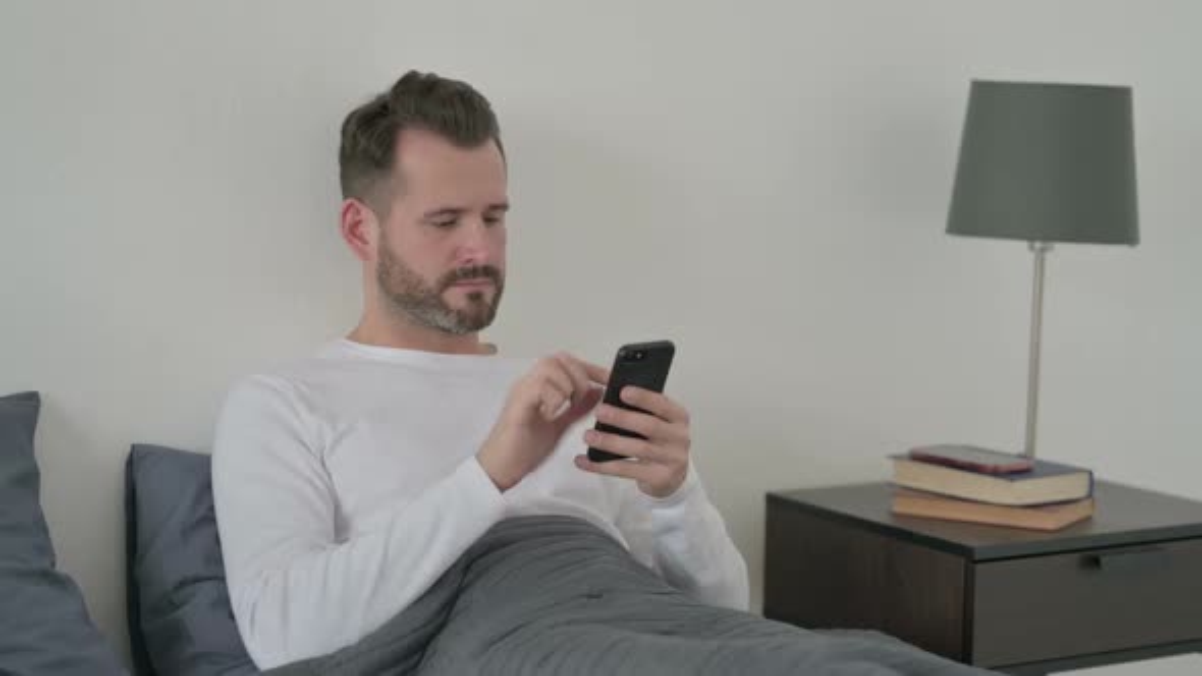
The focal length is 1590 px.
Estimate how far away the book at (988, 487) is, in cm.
245.7
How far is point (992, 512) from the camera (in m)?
2.457
